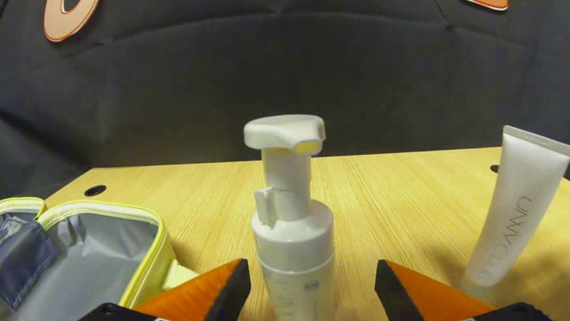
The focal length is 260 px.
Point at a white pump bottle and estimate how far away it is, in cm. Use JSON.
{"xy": [292, 245], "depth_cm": 11.6}
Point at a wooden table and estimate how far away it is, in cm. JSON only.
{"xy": [379, 196], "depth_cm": 39.8}
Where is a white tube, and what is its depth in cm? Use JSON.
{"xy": [517, 213], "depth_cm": 14.2}
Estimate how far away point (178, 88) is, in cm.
44.4
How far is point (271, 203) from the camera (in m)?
0.12
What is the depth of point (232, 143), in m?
0.52
